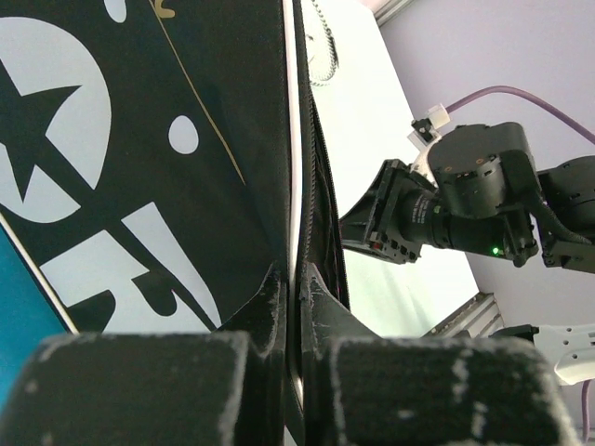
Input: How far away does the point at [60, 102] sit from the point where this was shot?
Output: 8.6 in.
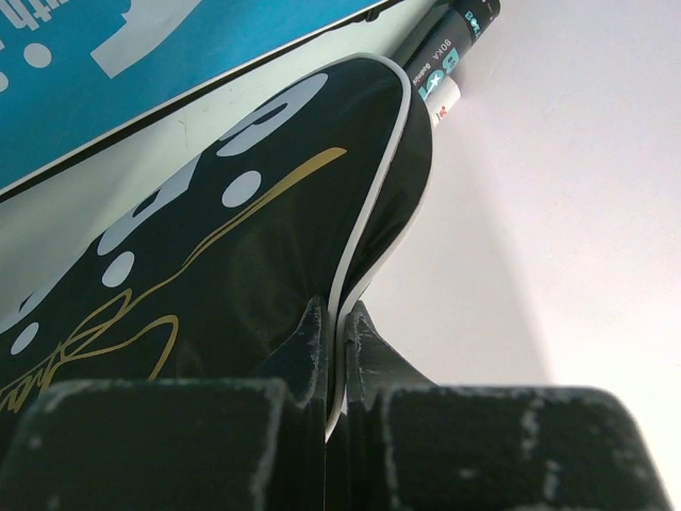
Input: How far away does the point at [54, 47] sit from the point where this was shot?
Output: 8.5 in.
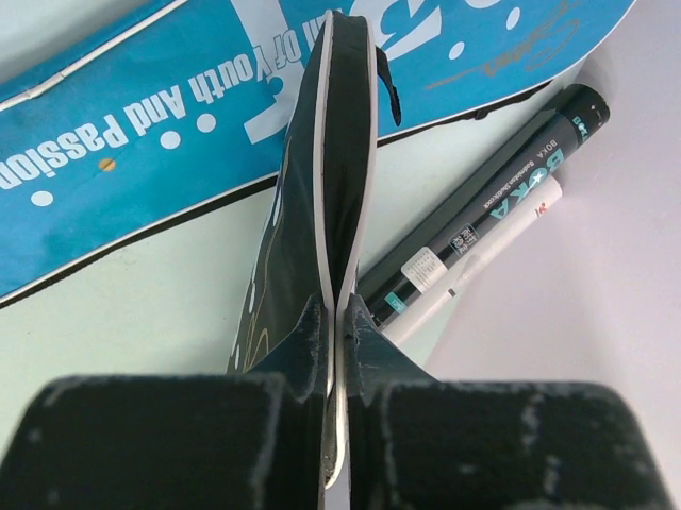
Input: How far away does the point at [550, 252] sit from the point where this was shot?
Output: 24.9 in.
